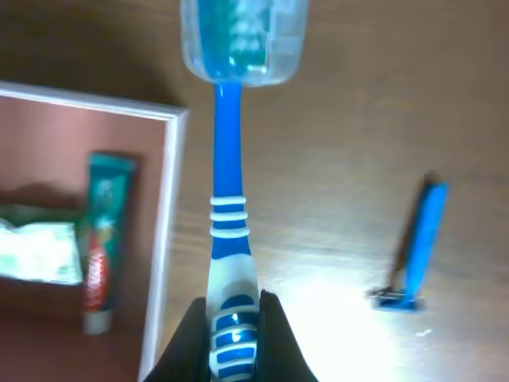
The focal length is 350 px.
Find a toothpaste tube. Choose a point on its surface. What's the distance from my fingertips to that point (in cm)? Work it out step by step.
Where the fingertips would meet: pixel (216, 316), depth: about 9.5 cm
Toothpaste tube: pixel (110, 169), depth: about 25.3 cm
Forward = object depth - fingertip depth = 25.3 - 9.5 = 15.8 cm
Right of the fingertips: about -7.8 cm
Down from the fingertips: about -5.0 cm
Distance = sqrt(forward^2 + right^2 + down^2) = sqrt(15.8^2 + (-7.8)^2 + (-5.0)^2) = 18.3 cm
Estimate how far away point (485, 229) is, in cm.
28.5
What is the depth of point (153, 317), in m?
0.20
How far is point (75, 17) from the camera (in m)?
0.24
